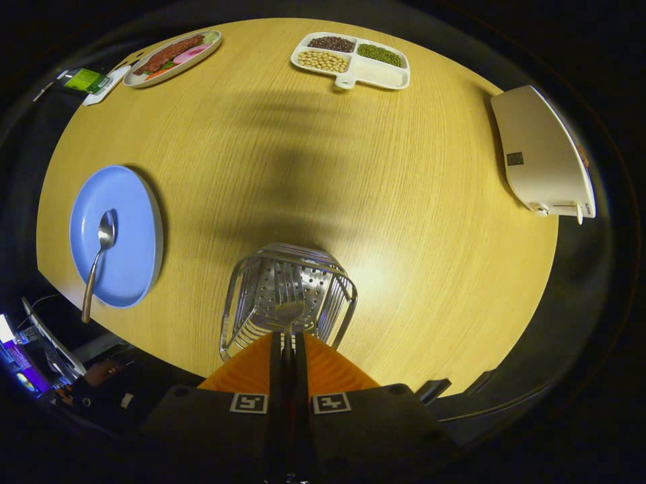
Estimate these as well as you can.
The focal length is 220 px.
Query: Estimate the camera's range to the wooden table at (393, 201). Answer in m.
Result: It's 0.219 m away.
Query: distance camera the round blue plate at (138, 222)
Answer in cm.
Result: Roughly 20.1 cm from the viewpoint.
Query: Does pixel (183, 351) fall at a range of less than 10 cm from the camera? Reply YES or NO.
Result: NO.
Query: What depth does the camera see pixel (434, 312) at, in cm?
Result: I'd say 23.1 cm.
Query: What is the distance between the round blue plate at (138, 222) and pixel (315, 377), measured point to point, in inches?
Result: About 10.7 in, straight-line.
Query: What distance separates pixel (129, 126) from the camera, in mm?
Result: The camera is 191 mm from pixel (129, 126).
